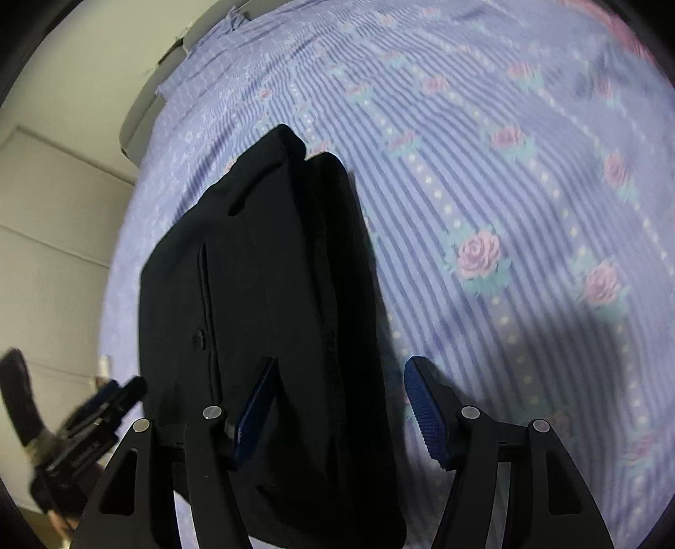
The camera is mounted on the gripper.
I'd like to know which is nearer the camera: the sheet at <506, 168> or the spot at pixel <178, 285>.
the sheet at <506, 168>
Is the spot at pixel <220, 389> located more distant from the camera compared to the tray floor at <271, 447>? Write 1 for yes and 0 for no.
I don't see any tray floor in this image.
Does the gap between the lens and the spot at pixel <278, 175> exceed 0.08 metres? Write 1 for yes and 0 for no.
1
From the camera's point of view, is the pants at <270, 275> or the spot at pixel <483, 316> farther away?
the pants at <270, 275>
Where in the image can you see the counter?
This photo doesn't show any counter.
